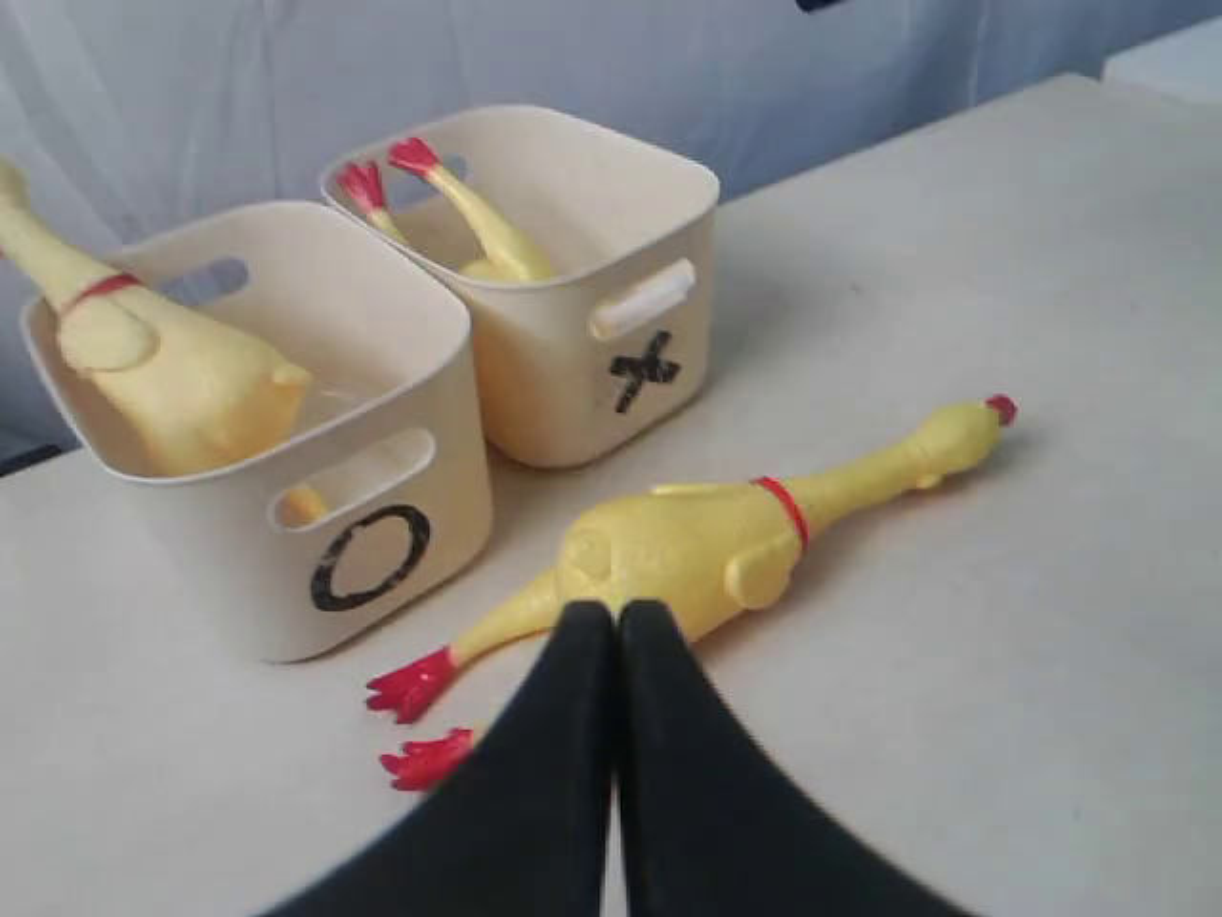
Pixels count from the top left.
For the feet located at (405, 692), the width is 2.4 cm.
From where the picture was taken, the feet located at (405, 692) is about 46.3 cm away.
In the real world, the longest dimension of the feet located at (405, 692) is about 4.2 cm.
